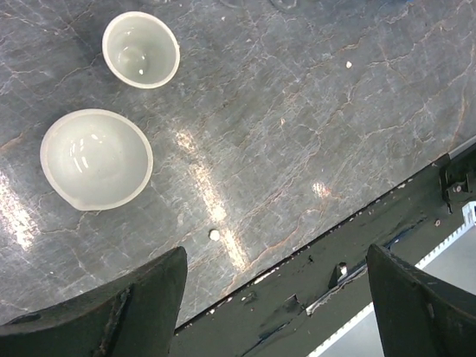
Suppose a grasp at the current spot misses the cup. Seen from the camera, which side of the cup did the empty grasp land on, right or left?
=> right
If the camera rolled a full turn around its lens axis, which side of the image would the cup be on, right or left?
=> left
